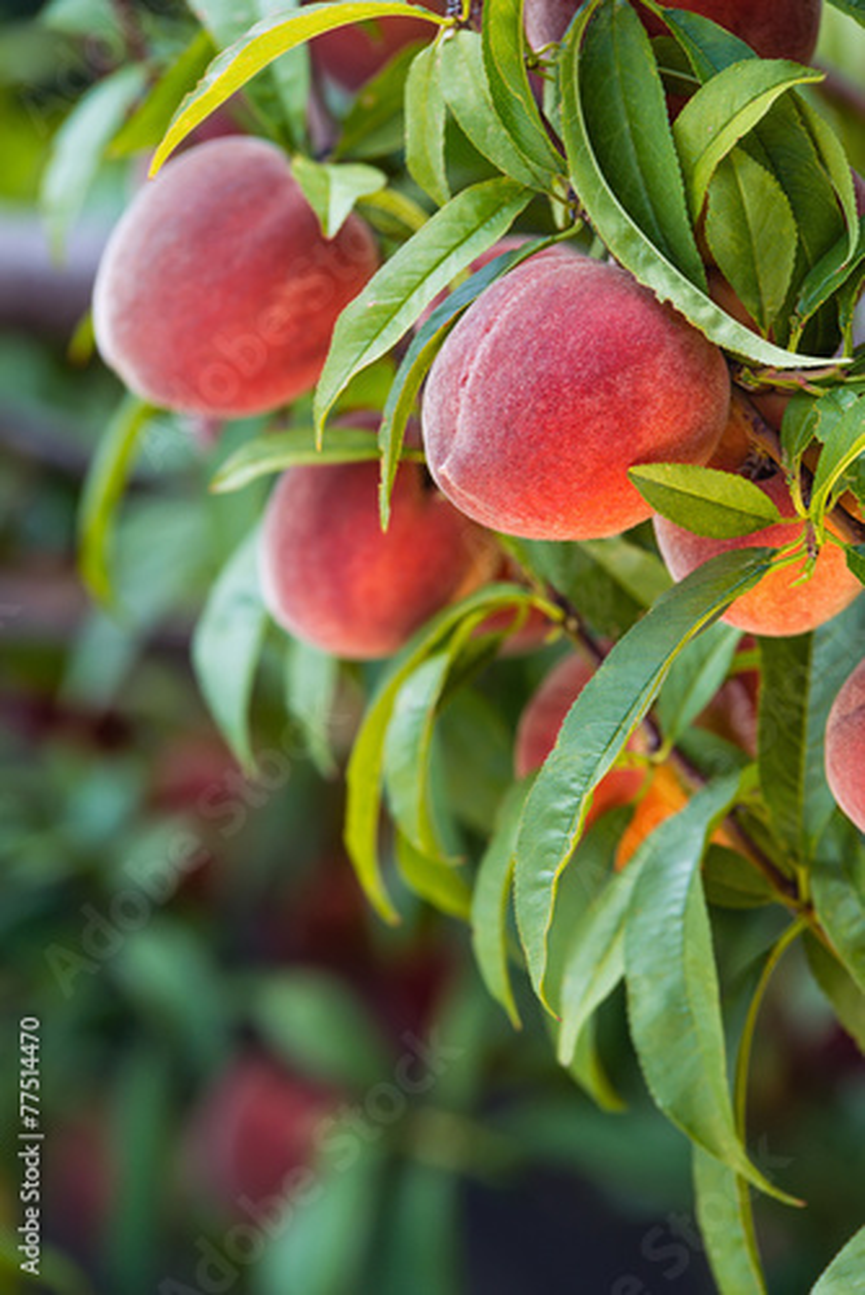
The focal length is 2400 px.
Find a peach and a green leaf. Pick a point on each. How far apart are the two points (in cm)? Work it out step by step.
Peach: pixel (568, 400), depth: about 56.2 cm
Green leaf: pixel (609, 731), depth: about 54.6 cm
Gap in the image plane: about 7.8 cm
Depth gap = 56.2 - 54.6 = 1.6 cm
Straight-line distance = sqrt(gap in the image plane^2 + depth gap^2) = sqrt(7.8^2 + 1.6^2) = 8.0 cm
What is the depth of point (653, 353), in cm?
56.1
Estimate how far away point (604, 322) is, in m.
0.56
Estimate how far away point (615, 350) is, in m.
0.56
